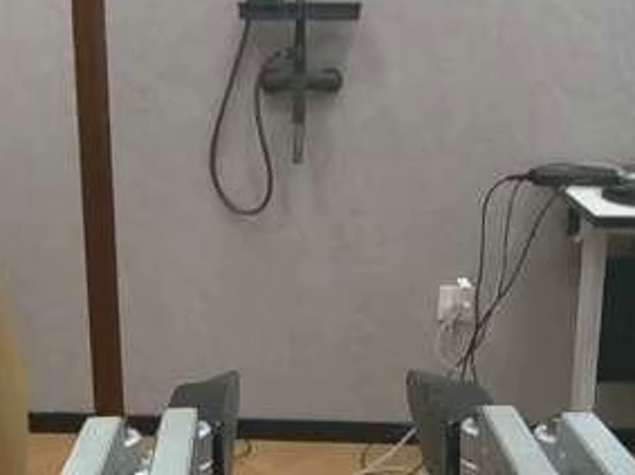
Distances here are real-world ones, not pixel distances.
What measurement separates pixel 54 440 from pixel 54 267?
0.463m

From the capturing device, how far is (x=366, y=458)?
7.410 ft

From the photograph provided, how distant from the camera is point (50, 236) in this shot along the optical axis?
2231 millimetres

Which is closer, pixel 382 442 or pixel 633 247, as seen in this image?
pixel 633 247

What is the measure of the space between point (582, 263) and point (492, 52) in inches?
21.04

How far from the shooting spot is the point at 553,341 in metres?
2.256

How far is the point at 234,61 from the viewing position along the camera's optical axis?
6.919ft

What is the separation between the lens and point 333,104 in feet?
6.994

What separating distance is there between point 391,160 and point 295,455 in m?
0.789

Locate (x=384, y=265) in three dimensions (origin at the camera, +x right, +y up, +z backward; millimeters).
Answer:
(167, -68, -2229)

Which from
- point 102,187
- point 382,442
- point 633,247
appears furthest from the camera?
point 382,442

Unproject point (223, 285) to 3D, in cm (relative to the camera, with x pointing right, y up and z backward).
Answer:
(-24.1, -12.1, -225.3)

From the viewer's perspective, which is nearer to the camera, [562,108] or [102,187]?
[102,187]

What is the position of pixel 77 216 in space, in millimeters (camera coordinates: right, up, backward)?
(-604, 55, -2198)

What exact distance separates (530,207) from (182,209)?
33.74 inches

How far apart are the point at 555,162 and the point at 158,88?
98.1cm

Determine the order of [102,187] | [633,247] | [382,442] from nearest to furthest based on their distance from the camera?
[102,187]
[633,247]
[382,442]

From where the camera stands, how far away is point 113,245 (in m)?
1.354

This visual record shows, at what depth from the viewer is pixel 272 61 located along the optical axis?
2.074 metres

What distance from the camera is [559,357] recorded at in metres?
2.265

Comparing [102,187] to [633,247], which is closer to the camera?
[102,187]

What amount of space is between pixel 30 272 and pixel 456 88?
3.847ft

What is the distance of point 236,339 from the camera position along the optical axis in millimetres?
2288
